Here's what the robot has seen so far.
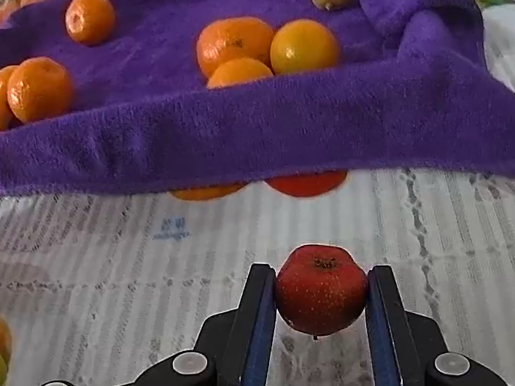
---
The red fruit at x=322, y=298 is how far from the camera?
10.3 cm

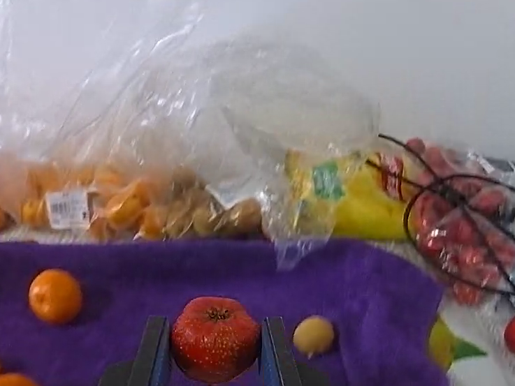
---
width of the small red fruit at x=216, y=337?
2.4 cm

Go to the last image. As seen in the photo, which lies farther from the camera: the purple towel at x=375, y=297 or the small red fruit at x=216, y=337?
the purple towel

